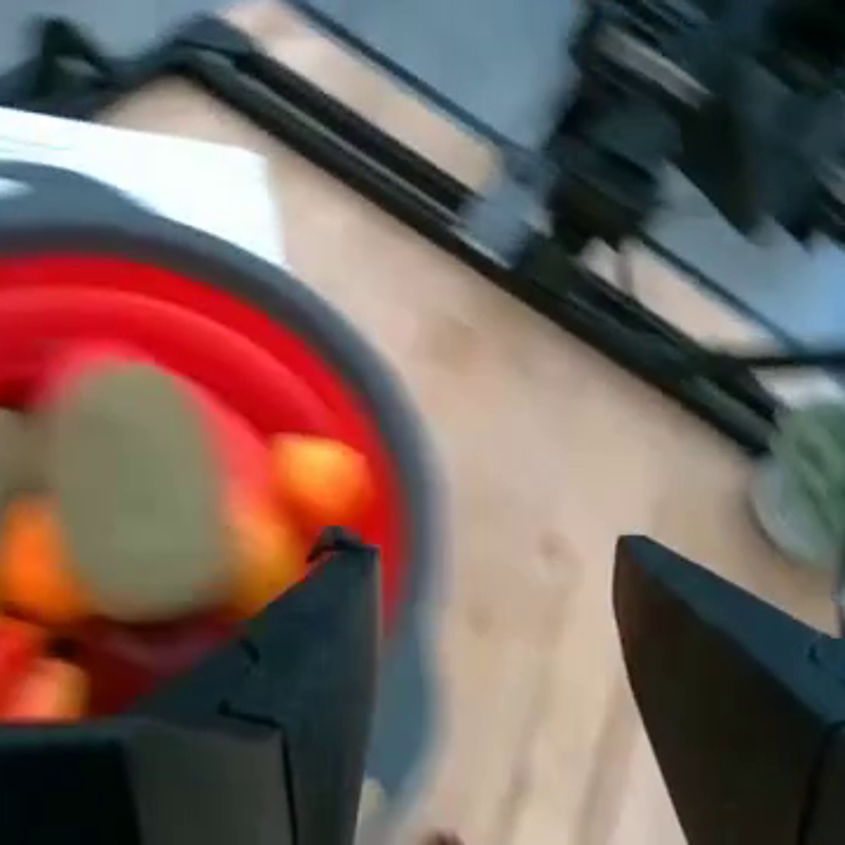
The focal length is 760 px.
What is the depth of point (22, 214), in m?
0.243
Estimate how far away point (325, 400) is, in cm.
28.2
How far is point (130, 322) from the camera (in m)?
0.274
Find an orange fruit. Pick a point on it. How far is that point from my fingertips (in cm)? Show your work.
Where the fingertips would meet: pixel (494, 562), depth ≈ 11.0 cm
Orange fruit: pixel (34, 583), depth ≈ 21.8 cm
Forward = object depth - fingertip depth = 21.8 - 11.0 = 10.8 cm
Right of the fingertips ≈ -12.2 cm
Down from the fingertips ≈ 2.5 cm
Distance = √(forward² + right² + down²) = √(10.8² + (-12.2)² + 2.5²) = 16.5 cm
